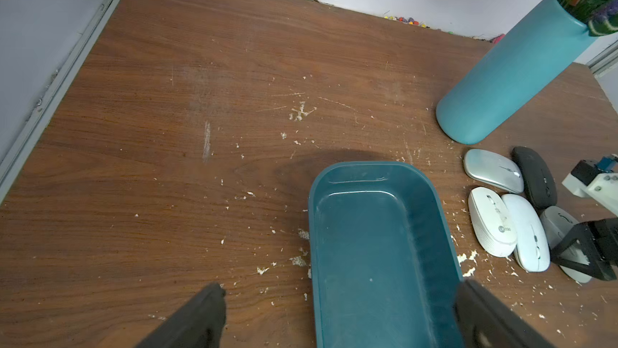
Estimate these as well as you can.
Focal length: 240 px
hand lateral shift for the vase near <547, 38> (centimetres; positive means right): 24.2
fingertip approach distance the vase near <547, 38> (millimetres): 241
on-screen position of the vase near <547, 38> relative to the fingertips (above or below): above
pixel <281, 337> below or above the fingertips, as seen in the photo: below
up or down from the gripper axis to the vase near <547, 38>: up
